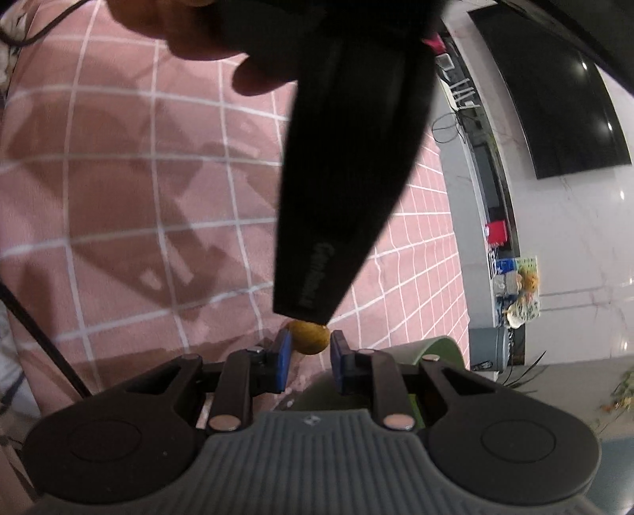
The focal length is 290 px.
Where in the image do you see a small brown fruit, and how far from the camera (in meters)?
(309, 337), 0.146 meters

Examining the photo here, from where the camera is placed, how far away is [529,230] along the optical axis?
4.852 feet

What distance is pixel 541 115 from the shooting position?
1.185 m

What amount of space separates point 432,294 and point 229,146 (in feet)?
1.073

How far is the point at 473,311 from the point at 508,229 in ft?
1.956

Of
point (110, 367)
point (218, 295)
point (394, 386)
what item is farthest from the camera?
point (218, 295)

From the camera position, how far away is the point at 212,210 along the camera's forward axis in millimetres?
154

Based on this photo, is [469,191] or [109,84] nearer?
[109,84]

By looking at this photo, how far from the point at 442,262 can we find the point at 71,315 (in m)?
0.456

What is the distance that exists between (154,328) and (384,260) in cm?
22.2

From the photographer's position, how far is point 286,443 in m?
0.049

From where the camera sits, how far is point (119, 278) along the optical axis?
0.365ft

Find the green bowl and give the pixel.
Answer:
(436, 347)

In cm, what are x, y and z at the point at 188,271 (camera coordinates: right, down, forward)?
(-6.2, 0.2, 13.9)

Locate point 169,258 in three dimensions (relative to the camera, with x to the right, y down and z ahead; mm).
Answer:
(-69, -4, 132)

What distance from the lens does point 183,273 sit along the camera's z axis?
0.137 m

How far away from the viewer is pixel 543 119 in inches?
46.51

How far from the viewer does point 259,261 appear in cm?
17.3

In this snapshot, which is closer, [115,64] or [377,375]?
[377,375]
